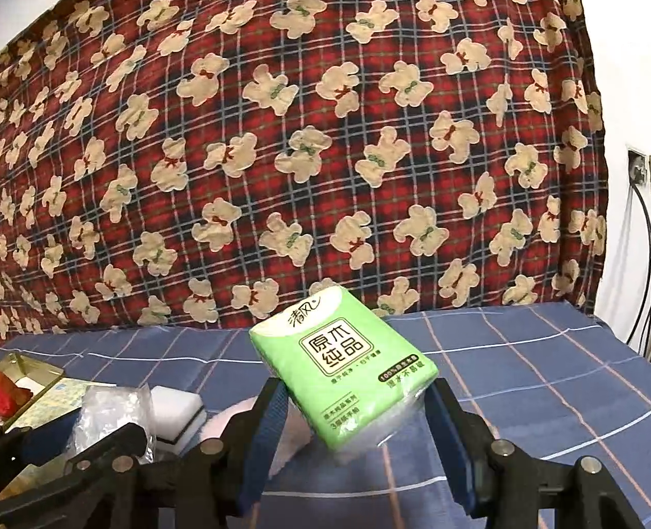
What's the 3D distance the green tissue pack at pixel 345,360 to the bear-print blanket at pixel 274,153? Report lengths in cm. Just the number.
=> 34.3
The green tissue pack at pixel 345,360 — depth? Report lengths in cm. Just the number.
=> 11.1
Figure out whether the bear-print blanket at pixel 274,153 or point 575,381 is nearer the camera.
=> point 575,381
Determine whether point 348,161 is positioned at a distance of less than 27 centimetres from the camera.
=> Nope
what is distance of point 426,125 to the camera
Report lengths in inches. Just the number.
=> 15.2
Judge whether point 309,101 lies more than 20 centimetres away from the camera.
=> Yep
